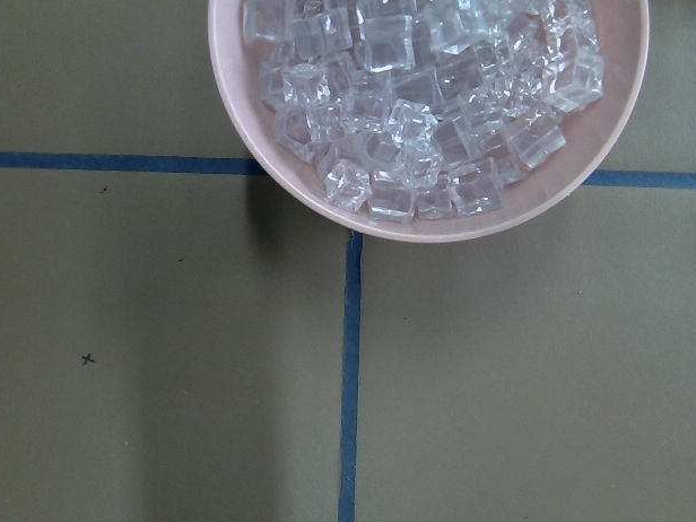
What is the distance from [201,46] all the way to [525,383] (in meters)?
0.300

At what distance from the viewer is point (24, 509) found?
13.17 inches

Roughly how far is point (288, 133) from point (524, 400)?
22.3cm

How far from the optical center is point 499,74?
274mm

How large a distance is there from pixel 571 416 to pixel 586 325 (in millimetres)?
59

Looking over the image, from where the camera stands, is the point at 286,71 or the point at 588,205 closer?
the point at 286,71

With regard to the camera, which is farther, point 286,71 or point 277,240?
point 277,240

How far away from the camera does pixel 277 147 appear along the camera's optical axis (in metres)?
0.276

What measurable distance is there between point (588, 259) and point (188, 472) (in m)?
0.292

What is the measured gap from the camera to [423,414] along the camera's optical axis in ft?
1.103

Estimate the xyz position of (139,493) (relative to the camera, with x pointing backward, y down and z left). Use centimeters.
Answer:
(-33.5, 14.9, 13.4)

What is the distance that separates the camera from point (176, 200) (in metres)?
0.334

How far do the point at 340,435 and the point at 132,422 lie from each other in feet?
0.438

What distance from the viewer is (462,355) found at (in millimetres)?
336

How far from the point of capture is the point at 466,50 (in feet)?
0.884

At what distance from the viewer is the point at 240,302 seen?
13.18 inches

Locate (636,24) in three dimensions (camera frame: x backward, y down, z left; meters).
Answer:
(-0.248, -0.113, -0.138)

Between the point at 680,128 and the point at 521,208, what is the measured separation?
16.8 centimetres

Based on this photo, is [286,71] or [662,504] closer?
[286,71]

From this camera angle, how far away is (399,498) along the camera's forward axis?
0.336 metres

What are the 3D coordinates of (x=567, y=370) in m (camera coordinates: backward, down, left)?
(-0.337, 0.070, -0.142)
